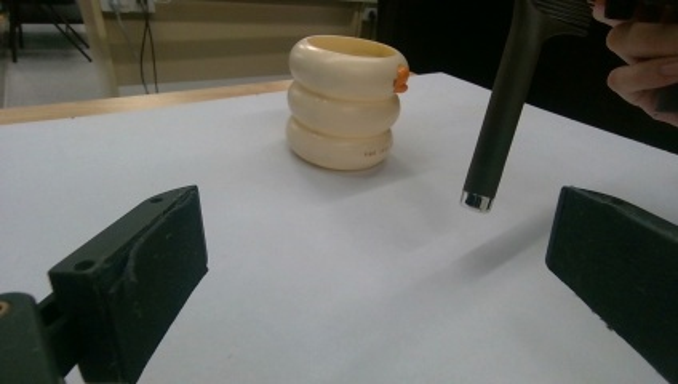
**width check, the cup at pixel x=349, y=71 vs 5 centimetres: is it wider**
yep

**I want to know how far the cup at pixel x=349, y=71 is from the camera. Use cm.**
26 centimetres

